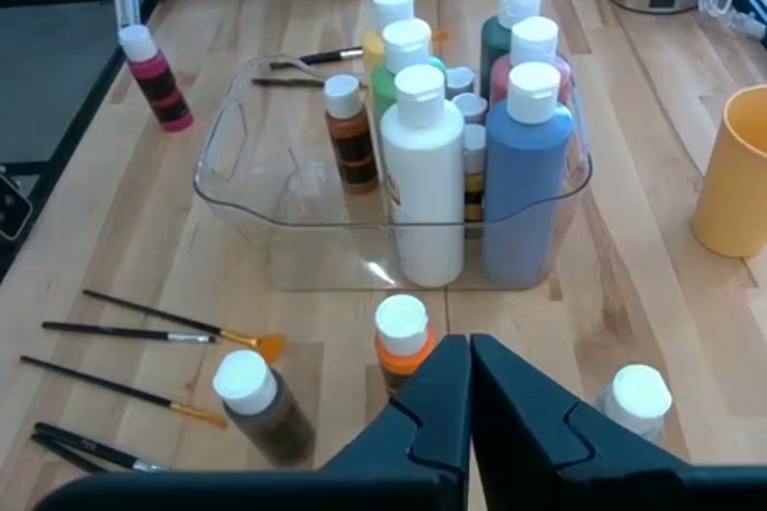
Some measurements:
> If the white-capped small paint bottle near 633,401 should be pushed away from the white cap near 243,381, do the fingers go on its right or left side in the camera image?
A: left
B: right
A: left
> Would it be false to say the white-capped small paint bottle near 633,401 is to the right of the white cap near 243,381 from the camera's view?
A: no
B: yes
A: no
